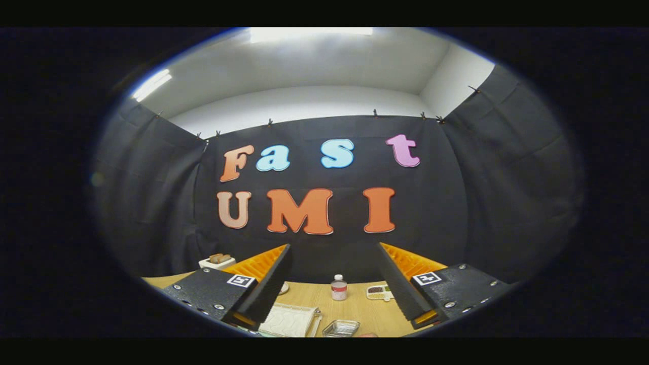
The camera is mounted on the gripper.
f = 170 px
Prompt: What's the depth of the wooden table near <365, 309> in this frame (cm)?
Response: ~49.5 centimetres.

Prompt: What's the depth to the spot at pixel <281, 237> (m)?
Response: ~0.864 metres.

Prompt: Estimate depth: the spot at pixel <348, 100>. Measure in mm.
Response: ~1460 millimetres.

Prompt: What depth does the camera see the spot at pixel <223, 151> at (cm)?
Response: ~106.6 centimetres.

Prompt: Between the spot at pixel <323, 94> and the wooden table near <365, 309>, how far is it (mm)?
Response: ~1988 millimetres.

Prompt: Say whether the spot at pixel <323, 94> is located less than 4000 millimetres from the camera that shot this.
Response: Yes.

